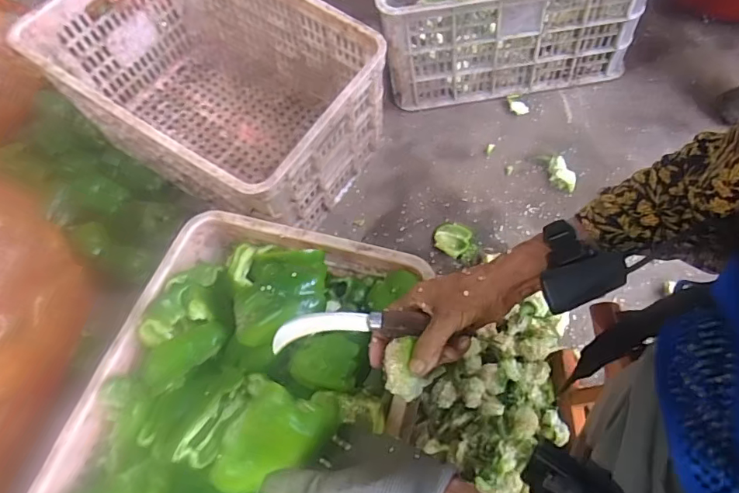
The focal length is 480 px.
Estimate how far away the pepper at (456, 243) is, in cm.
95.1
